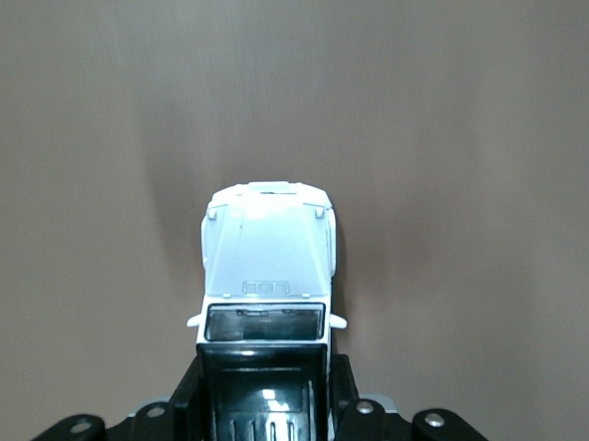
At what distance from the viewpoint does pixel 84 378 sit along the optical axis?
0.591 ft

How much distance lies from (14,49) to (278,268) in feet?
0.477

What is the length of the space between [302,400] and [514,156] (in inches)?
5.10

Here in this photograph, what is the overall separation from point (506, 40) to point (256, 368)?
15.9cm

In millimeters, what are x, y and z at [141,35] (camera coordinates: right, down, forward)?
(-64, -77, 161)

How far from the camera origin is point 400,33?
0.157m

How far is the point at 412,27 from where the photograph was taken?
0.157 meters

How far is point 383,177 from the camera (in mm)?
164

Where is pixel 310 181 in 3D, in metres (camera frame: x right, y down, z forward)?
(0.007, -0.016, 0.165)

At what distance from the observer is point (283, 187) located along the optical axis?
0.149 m

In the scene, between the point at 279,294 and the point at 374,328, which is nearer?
the point at 279,294

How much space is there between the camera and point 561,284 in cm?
16.7

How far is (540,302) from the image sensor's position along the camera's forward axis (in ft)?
0.551

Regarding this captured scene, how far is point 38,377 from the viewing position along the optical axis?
0.593ft

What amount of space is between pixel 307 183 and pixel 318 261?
39 millimetres

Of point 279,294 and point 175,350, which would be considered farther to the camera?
point 175,350

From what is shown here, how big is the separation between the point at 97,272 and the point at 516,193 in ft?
0.614

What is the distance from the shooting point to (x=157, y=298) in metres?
0.174

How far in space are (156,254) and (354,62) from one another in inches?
4.64

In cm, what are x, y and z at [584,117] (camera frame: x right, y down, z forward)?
(12.0, -4.2, 15.8)
